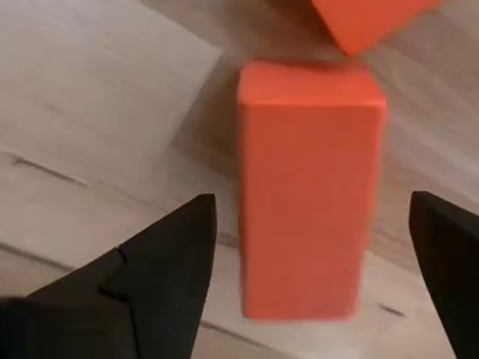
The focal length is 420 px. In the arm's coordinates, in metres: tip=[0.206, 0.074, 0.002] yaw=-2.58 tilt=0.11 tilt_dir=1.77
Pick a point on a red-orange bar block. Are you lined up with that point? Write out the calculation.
Red-orange bar block: pixel (309, 189)
Where the gripper would land: (320, 208)
Gap right in the image ≈ -0.003 m
Gap up in the image ≈ 0.016 m
Image right, in the arm's axes = (cos(yaw), sin(yaw)) = (cos(-2.58), sin(-2.58)) = (-0.846, -0.533)
Image up, in the arm's axes = (-sin(yaw), cos(yaw)) = (0.533, -0.846)
Move = gap right × image right + gap up × image up = -0.003 × (-0.846, -0.533) + 0.016 × (0.533, -0.846) = (0.011, -0.012) m
Goal = tip + move = (0.206, 0.074) + (0.011, -0.012) = (0.217, 0.062) m
Distance to move = √(0.011² + (-0.012)²) = 0.016 m
Lined up (within 0.02 m)? 0.016 < 0.02, so yes
